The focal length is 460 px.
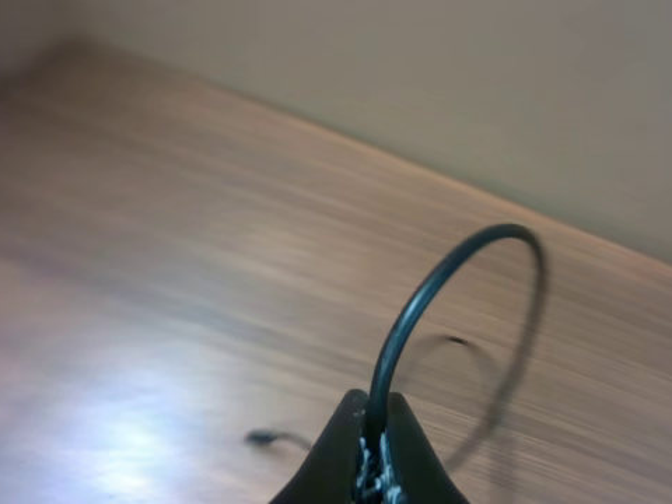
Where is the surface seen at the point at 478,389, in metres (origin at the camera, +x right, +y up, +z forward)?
(0.113, -0.110, 0.353)

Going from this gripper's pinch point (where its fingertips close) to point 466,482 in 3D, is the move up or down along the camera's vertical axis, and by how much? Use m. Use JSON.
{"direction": "down", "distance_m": 0.130}

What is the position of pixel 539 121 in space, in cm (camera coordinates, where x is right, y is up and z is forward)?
(19.0, 12.2, 40.8)

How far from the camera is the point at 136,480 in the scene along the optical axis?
0.299 m

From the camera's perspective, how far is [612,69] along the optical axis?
1.148 feet

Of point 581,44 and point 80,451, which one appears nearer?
point 80,451

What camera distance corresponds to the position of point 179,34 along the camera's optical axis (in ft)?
1.658

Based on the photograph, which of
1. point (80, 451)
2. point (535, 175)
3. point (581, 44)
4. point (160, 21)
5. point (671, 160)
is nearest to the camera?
point (80, 451)

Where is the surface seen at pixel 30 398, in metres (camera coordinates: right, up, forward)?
(-0.205, -0.099, 0.323)

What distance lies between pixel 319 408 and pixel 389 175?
25.5 centimetres

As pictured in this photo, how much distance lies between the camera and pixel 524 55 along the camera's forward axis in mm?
371

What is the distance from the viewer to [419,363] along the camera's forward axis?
361 mm

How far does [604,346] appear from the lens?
0.386m

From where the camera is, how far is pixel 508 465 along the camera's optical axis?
12.64 inches

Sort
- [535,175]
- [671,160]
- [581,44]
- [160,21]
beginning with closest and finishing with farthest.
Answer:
[581,44] → [671,160] → [535,175] → [160,21]

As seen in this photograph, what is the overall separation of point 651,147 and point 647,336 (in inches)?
6.85

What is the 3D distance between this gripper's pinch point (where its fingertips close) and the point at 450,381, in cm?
28.2

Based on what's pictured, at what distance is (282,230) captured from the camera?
426mm

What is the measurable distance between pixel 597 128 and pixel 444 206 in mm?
159

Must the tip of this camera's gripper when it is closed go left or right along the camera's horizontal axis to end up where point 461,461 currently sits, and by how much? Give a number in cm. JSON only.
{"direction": "right", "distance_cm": 8.3}

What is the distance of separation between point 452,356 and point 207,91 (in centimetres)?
39.6

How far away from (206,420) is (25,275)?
189 mm

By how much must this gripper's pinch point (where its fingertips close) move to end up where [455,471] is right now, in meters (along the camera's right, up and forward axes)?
(0.078, -0.123, 0.222)

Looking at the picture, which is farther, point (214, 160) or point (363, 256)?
point (214, 160)

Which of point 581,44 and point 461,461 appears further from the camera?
point 581,44

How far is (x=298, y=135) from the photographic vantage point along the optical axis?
0.504 meters

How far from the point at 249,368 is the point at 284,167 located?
21.6 cm
